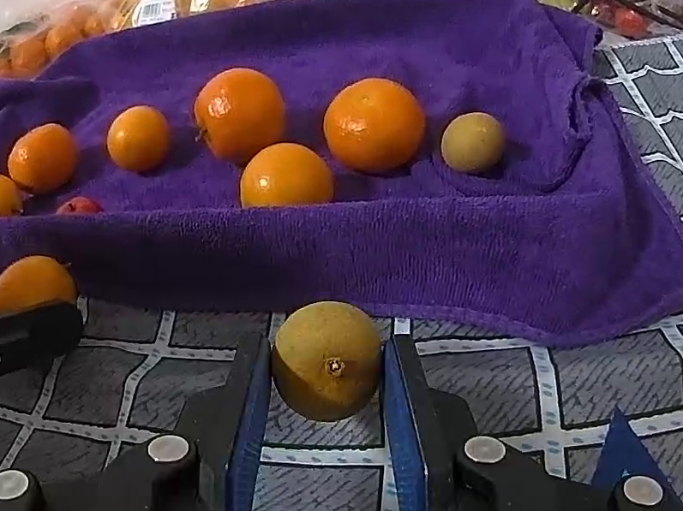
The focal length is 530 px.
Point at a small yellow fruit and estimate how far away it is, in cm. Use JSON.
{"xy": [327, 349], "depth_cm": 11.1}
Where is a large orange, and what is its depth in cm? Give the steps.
Position in the image: (375, 121)
Endpoints: (323, 125), (424, 125)
Span in the image = 424 - 323 = 101 px
Real span ≈ 4.1 cm
Depth = focal length × real span / span in the image = 530 × 4.1 / 101 = 21.5 cm
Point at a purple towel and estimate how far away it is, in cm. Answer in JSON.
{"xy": [561, 248], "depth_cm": 13.9}
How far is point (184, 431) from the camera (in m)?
0.085
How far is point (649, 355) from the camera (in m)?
0.125
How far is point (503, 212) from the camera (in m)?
0.144
